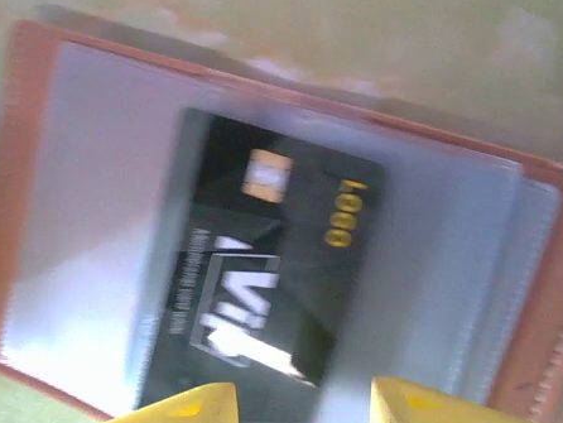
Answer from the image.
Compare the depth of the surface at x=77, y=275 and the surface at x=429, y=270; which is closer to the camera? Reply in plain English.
For the surface at x=77, y=275 versus the surface at x=429, y=270, closer to the camera is the surface at x=429, y=270.
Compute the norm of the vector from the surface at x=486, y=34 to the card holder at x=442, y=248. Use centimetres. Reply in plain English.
The estimated distance from the card holder at x=442, y=248 to the surface at x=486, y=34 is 5.0cm.
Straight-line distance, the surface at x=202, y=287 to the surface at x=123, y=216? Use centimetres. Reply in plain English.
The distance from the surface at x=202, y=287 to the surface at x=123, y=216 is 3.0cm.
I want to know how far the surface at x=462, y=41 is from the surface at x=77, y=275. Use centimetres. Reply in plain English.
The surface at x=77, y=275 lies at a distance from the surface at x=462, y=41 of about 11.8cm.
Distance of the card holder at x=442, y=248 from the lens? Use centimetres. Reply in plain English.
Looking through the camera, the card holder at x=442, y=248 is about 11.5cm away.
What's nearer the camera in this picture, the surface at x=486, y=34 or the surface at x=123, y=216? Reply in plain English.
In the comparison between the surface at x=486, y=34 and the surface at x=123, y=216, the closer to the camera is the surface at x=486, y=34.
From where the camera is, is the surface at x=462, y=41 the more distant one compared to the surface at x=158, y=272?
no
